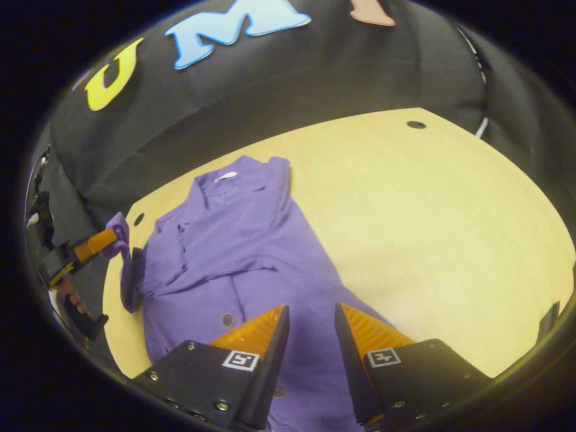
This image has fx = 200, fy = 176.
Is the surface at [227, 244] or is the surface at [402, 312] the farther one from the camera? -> surface at [227, 244]
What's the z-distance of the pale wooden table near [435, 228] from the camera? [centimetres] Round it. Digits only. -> 20
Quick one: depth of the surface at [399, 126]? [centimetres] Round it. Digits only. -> 39
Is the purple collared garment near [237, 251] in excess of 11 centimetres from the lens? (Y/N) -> Y
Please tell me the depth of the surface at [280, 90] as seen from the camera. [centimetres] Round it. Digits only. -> 41
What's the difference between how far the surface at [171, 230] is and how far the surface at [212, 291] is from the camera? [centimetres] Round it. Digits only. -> 14
